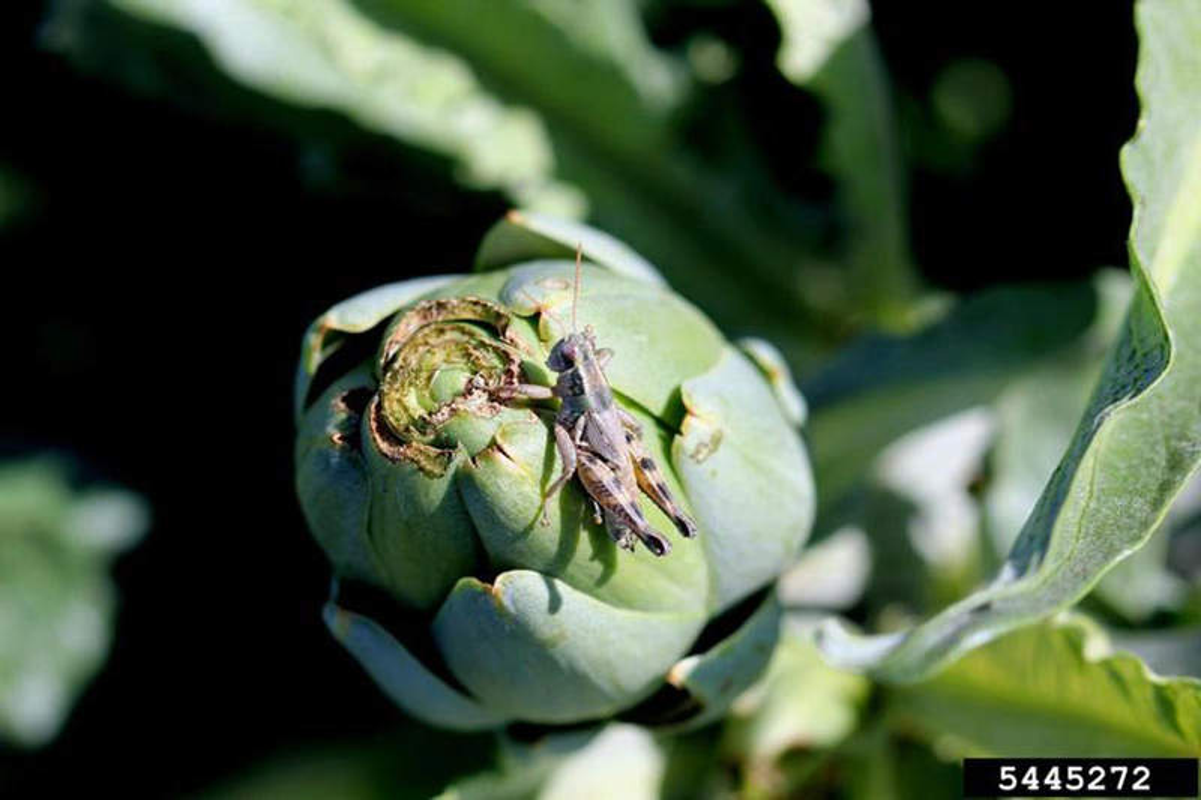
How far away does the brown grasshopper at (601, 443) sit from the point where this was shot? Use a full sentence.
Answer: The brown grasshopper at (601, 443) appears at a camera distance of 0.331 m.
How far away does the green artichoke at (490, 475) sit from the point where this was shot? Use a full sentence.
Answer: The green artichoke at (490, 475) appears at a camera distance of 0.330 m.
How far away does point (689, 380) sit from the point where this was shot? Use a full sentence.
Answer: Point (689, 380) appears at a camera distance of 0.350 m.
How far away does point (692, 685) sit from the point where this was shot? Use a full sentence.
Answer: Point (692, 685) appears at a camera distance of 0.357 m.
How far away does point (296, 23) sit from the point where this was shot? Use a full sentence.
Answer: Point (296, 23) appears at a camera distance of 0.428 m.
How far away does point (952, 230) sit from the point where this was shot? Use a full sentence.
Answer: Point (952, 230) appears at a camera distance of 0.492 m.
